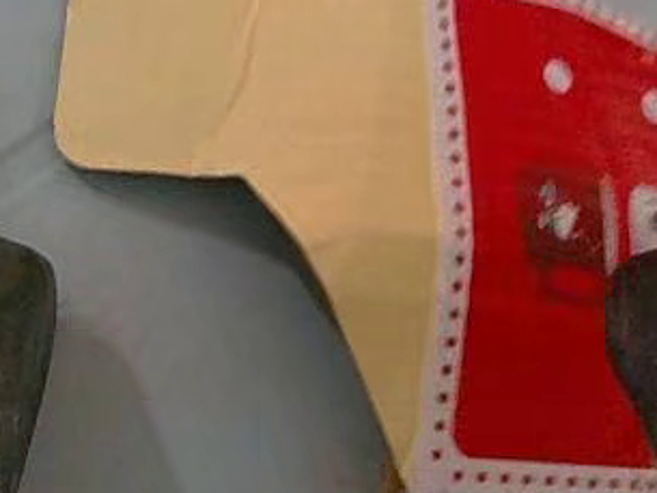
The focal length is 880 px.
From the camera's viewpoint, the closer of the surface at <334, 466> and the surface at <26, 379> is the surface at <26, 379>.
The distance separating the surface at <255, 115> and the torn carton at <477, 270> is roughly 0.038 m.
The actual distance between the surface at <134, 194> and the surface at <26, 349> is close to 0.038 m.
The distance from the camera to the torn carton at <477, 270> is 0.121 m.
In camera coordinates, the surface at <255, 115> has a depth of 0.124 m.
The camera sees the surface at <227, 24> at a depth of 0.127 m.
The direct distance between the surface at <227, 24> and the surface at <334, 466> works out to 0.065 m.
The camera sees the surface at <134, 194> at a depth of 0.118 m.
